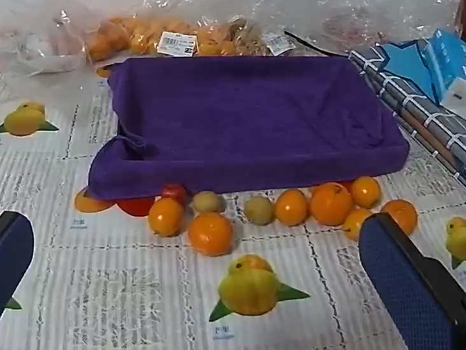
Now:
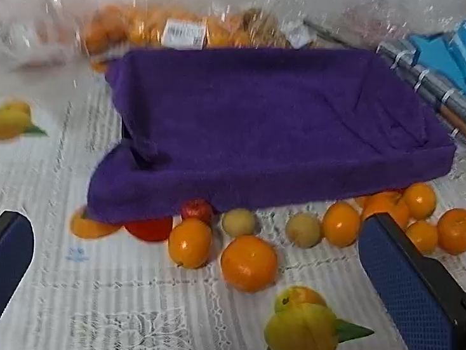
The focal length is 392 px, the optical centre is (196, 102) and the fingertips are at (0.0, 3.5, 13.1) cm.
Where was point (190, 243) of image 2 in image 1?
[165, 217]
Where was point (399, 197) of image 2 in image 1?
[343, 187]
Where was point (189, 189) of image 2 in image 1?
[169, 175]
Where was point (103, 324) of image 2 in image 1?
[95, 277]
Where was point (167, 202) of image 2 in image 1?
[151, 185]
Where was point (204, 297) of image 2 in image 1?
[174, 259]
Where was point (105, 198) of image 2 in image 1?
[101, 181]
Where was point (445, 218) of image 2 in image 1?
[386, 208]
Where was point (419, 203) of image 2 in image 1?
[364, 194]
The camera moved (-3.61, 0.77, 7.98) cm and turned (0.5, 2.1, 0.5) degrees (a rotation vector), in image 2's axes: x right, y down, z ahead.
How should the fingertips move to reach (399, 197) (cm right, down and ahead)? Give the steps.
Match in image 1: (343, 187)
Lens distortion: too large to triangulate
Depth by eye ≈ 28.5 cm
Right of the camera ≈ 16.7 cm
Down from the camera ≈ 7.8 cm
Offset = (right, down, depth) − fingertips = (16.7, 7.8, 28.5) − (0.0, 3.5, 13.1) = (16.7, 4.3, 15.4) cm
Between the fingers? no
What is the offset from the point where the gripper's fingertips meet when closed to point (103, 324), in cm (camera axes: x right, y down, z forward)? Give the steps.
Match in image 1: (95, 277)
Lens distortion: too large to triangulate
Depth by eye ≈ 22.6 cm
Right of the camera ≈ -6.2 cm
Down from the camera ≈ 14.9 cm
Offset = (right, down, depth) − fingertips = (-6.2, 14.9, 22.6) − (0.0, 3.5, 13.1) = (-6.2, 11.4, 9.5) cm
Between the fingers? no
